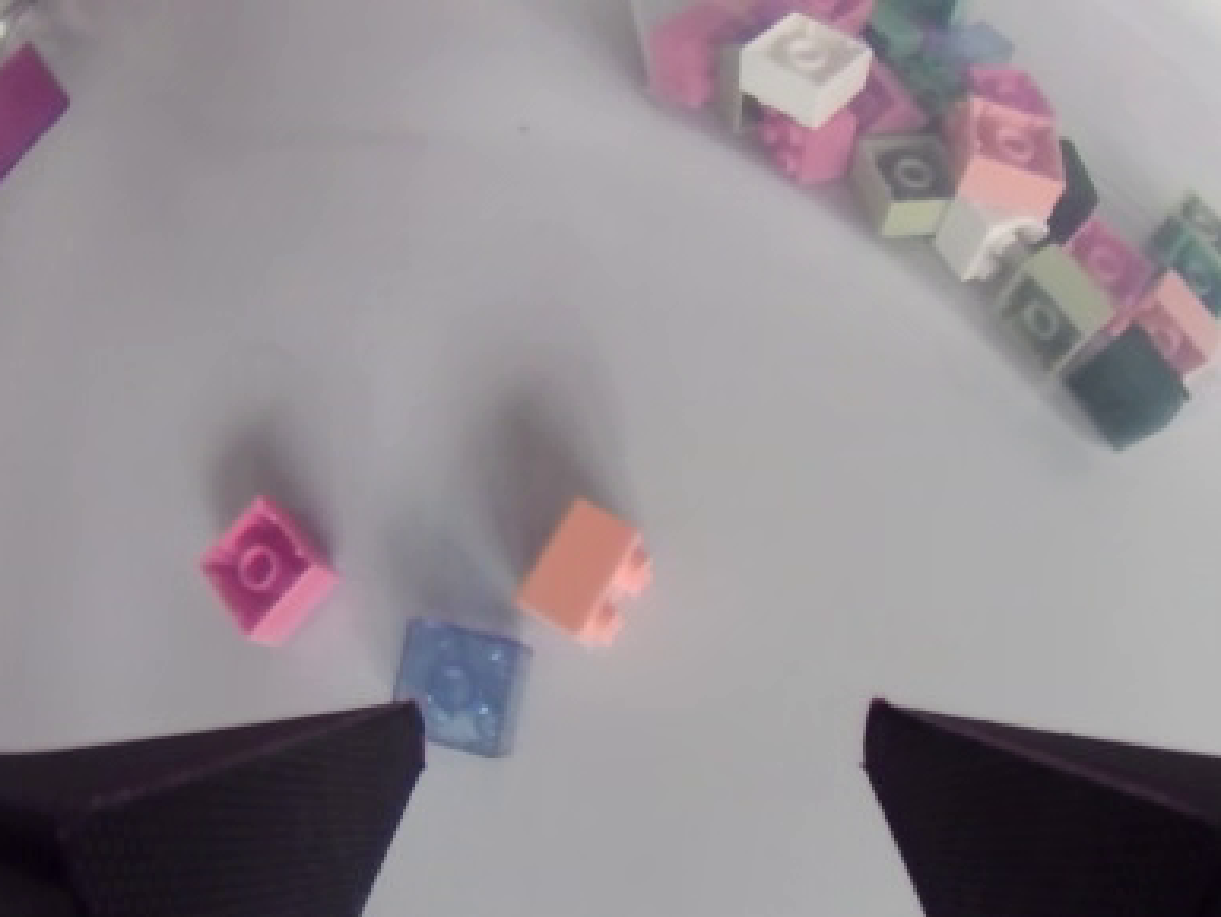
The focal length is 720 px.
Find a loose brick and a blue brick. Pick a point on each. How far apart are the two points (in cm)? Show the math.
Loose brick: pixel (588, 569), depth ≈ 17.8 cm
Blue brick: pixel (461, 686), depth ≈ 18.1 cm
Difference in the image plane ≈ 4.6 cm
Depth difference = 18.1 − 17.8 = 0.3 cm
Distance = √(difference in the image plane² + depth difference²) = √(4.6² + 0.3²) = 4.6 cm
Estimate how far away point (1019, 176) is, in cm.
18.0
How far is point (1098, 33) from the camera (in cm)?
20.4
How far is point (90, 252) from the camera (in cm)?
25.6
